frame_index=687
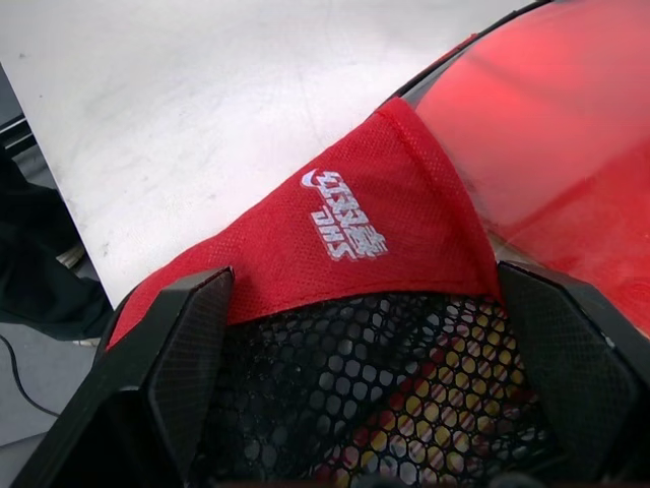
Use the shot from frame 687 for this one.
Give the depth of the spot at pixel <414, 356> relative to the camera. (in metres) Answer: 0.104
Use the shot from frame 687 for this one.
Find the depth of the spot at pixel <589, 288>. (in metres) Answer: 0.077
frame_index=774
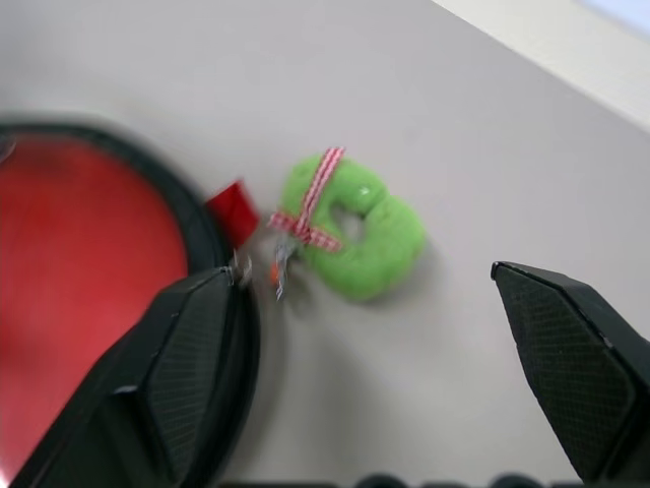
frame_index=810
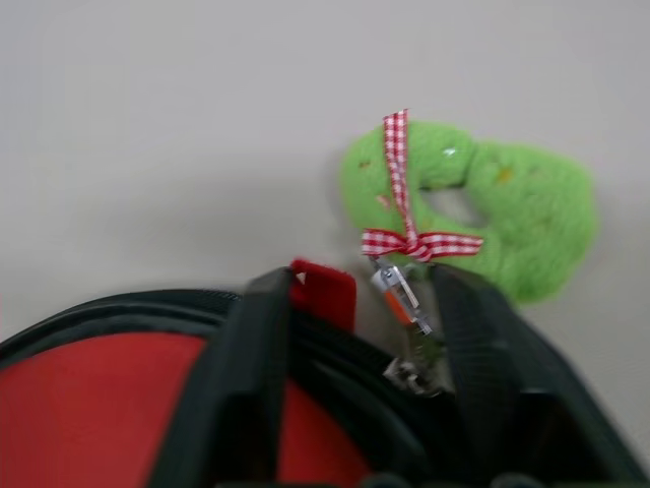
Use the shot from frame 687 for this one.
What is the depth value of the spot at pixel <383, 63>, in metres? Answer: 0.179
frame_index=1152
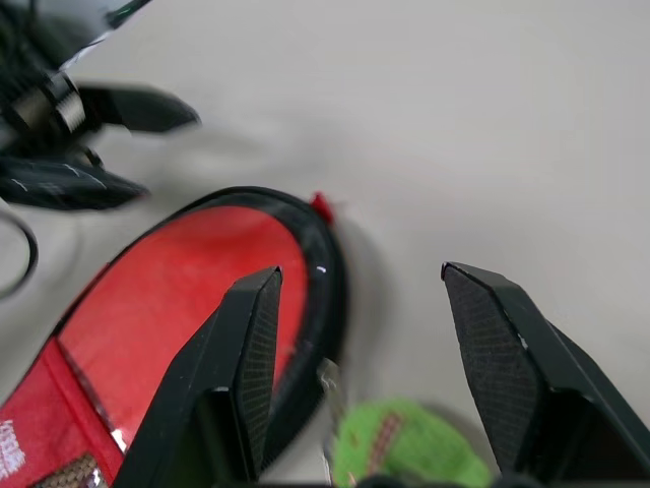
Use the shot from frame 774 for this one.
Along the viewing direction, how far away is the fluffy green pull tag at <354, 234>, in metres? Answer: 0.177
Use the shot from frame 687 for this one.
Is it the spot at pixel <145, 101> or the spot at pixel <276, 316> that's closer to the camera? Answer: spot at pixel <276, 316>
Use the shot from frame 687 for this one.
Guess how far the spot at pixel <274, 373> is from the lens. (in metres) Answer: 0.095
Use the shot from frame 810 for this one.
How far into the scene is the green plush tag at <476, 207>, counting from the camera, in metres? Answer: 0.118
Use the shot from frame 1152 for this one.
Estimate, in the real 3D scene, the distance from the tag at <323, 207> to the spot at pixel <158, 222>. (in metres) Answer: 0.139
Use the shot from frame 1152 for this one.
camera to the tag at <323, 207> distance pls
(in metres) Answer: 0.250
